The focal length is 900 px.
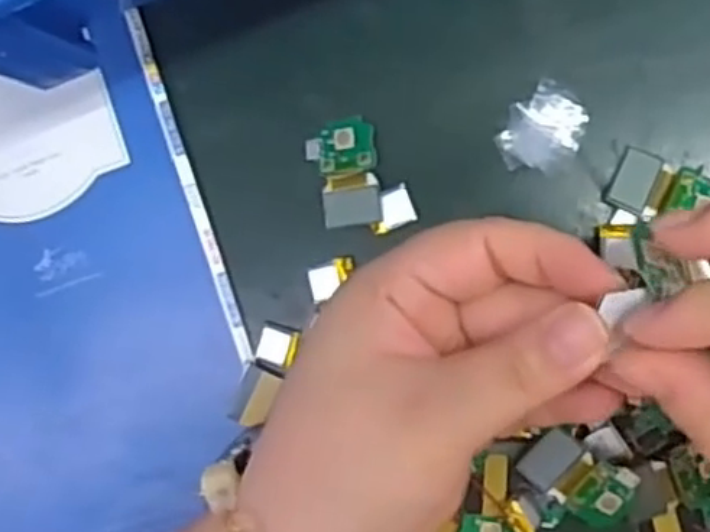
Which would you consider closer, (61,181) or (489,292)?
(489,292)

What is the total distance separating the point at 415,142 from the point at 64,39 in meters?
0.126

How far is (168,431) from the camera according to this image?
0.349 m

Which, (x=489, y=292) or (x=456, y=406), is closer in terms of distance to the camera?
(x=456, y=406)

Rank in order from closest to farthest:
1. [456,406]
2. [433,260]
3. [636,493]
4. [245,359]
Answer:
[456,406]
[433,260]
[636,493]
[245,359]

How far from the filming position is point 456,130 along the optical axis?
0.327 m

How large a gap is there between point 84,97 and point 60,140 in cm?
2.0

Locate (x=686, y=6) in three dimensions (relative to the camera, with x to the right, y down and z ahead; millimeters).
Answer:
(116, -91, 313)

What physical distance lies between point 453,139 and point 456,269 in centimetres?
8.6

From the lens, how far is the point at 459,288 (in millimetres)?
257

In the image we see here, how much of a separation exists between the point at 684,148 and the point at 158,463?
0.746 feet

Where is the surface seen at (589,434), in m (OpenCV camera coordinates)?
(0.081, 0.058, 0.309)

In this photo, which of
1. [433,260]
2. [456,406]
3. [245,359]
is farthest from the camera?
[245,359]

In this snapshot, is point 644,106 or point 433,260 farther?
point 644,106

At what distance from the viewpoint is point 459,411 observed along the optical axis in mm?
231

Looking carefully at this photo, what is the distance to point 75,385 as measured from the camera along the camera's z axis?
1.169 ft

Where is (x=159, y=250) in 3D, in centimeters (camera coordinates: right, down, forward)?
(-7.3, -0.6, 34.2)

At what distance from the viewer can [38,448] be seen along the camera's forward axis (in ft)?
1.180

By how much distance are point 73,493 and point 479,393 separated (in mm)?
197

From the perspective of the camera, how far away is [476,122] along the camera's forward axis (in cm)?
32.4

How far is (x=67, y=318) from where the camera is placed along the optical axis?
35.3 centimetres

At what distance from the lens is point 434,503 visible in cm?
24.5

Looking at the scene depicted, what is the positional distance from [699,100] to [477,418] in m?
0.155
